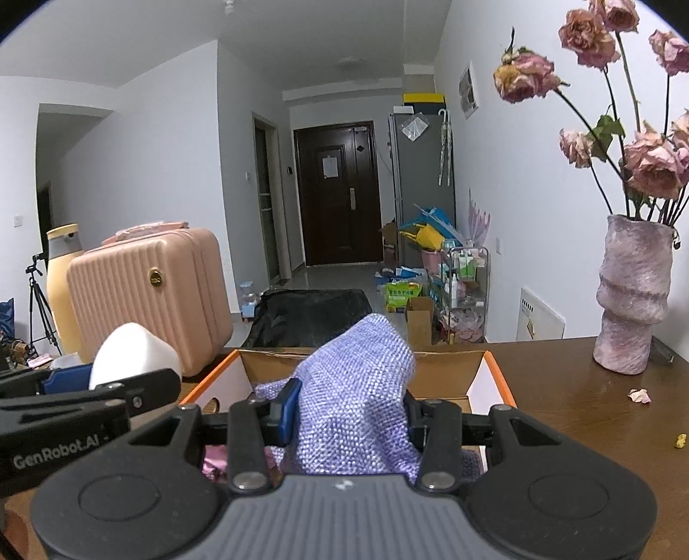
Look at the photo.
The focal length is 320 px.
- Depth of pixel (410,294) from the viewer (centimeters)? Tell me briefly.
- Pixel (410,294) has a depth from the camera of 255 centimeters.
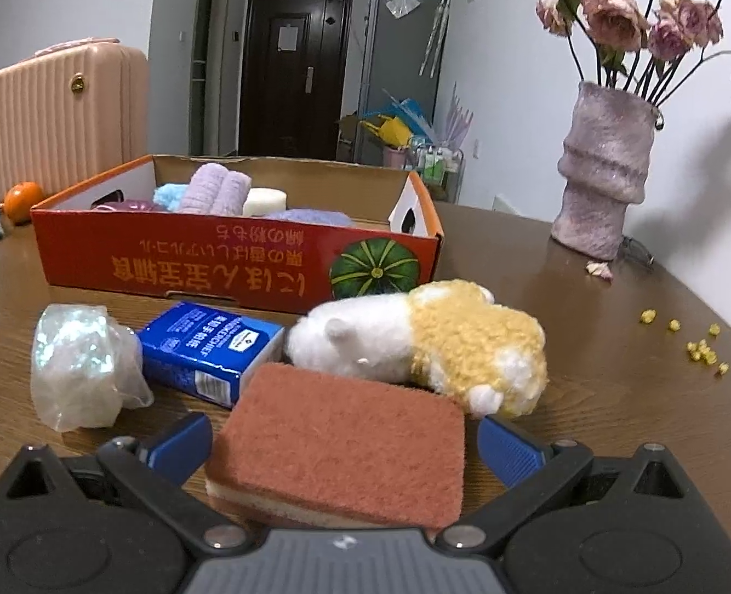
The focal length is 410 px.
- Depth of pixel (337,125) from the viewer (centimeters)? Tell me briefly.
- Pixel (337,125) has a depth from the camera of 450 centimeters.
